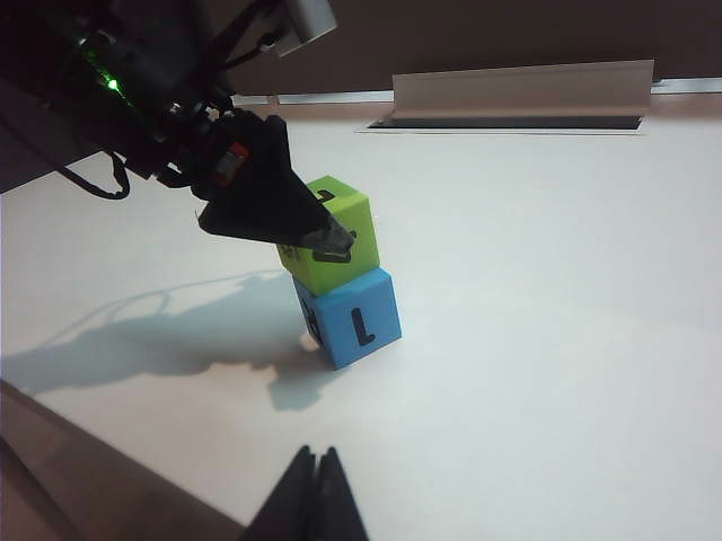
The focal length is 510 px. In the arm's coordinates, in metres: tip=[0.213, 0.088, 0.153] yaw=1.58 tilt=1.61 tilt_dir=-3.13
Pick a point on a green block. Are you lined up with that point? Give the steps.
Green block: pixel (322, 271)
Spot straight below the gripper: below the image
Offset right in the image ≈ -0.033 m
Offset up in the image ≈ 0.195 m
Image right, in the arm's axes = (cos(yaw), sin(yaw)) = (cos(1.58), sin(1.58)) = (-0.009, 1.000)
Image up, in the arm's axes = (-sin(yaw), cos(yaw)) = (-1.000, -0.009)
Move = offset right × image right + offset up × image up = -0.033 × (-0.009, 1.000) + 0.195 × (-1.000, -0.009) = (-0.195, -0.035) m
Target = tip + move = (0.213, 0.088) + (-0.195, -0.035) = (0.018, 0.053) m
Distance to move = √((-0.195)² + (-0.035)²) = 0.198 m
Lined up (within 0.02 m)? 0.198 ≥ 0.02, so no
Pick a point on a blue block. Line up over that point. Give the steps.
Blue block: pixel (352, 320)
Spot straight below the gripper: below the image
Offset right in the image ≈ -0.021 m
Offset up in the image ≈ 0.196 m
Image right, in the arm's axes = (cos(yaw), sin(yaw)) = (cos(1.58), sin(1.58)) = (-0.009, 1.000)
Image up, in the arm's axes = (-sin(yaw), cos(yaw)) = (-1.000, -0.009)
Move = offset right × image right + offset up × image up = -0.021 × (-0.009, 1.000) + 0.196 × (-1.000, -0.009) = (-0.196, -0.023) m
Target = tip + move = (0.213, 0.088) + (-0.196, -0.023) = (0.017, 0.065) m
Distance to move = √((-0.196)² + (-0.023)²) = 0.197 m
Lined up before moving (within 0.02 m)? 0.197 ≥ 0.02, so no
